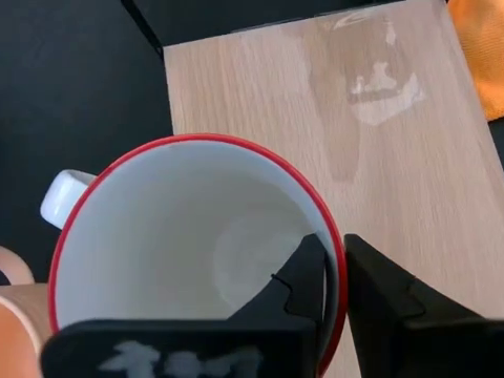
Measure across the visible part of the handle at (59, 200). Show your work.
Real span: about 2.1 cm
Edges: (47, 219), (79, 171)
Span in pixels = sqrt((79 - 47)^2 + (219 - 171)^2) = 58 px
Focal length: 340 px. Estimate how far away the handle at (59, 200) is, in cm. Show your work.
Distance from the camera = focal length * real span / span in pixels = 340 * 2.1 / 58 = 12.3 cm
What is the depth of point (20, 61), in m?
0.282
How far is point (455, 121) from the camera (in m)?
0.213
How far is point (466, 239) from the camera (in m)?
0.198
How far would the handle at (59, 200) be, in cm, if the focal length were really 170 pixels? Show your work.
Distance from the camera = focal length * real span / span in pixels = 170 * 2.1 / 58 = 6.2 cm
